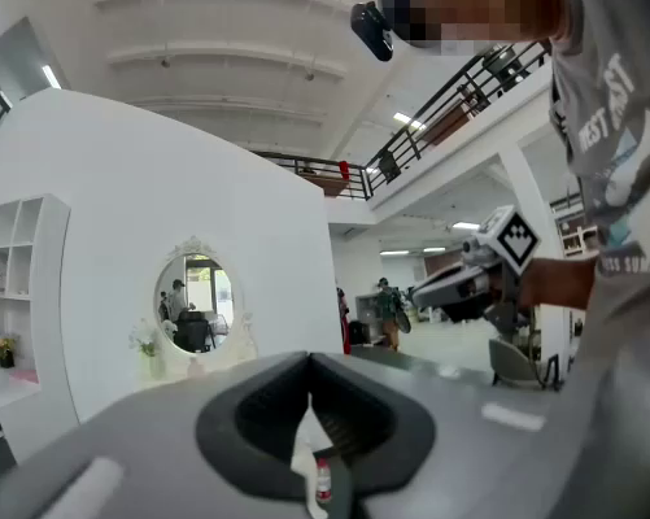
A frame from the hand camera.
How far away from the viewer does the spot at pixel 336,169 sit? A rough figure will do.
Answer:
3.8 m.
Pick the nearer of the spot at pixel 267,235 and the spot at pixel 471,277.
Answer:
The spot at pixel 471,277.
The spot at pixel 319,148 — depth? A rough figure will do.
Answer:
5.3 m.
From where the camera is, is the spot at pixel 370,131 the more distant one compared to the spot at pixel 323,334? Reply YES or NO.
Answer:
YES.
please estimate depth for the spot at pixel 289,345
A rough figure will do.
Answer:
1.2 m.
